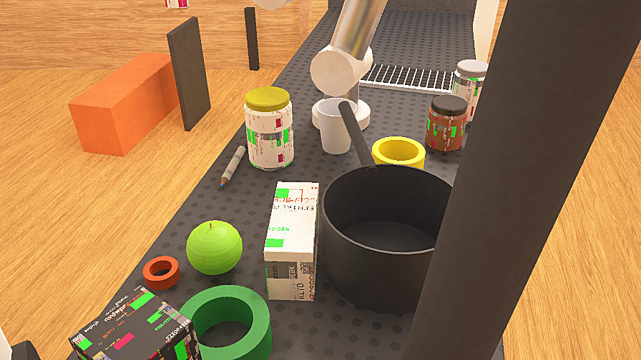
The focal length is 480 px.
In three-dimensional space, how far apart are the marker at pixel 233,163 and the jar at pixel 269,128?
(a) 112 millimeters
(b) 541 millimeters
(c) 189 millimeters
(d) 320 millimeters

a

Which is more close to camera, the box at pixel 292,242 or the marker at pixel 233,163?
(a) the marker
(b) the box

b

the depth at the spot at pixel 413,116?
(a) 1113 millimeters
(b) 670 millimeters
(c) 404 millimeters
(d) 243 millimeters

a

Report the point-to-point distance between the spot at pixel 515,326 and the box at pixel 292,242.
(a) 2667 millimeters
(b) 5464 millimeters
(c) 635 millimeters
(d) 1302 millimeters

d

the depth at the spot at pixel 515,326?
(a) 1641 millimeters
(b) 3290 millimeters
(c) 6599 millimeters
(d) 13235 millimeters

a

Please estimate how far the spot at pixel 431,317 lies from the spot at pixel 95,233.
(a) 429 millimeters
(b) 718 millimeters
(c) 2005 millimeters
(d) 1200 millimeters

c

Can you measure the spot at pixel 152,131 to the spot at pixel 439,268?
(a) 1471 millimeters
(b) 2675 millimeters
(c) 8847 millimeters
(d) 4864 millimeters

b

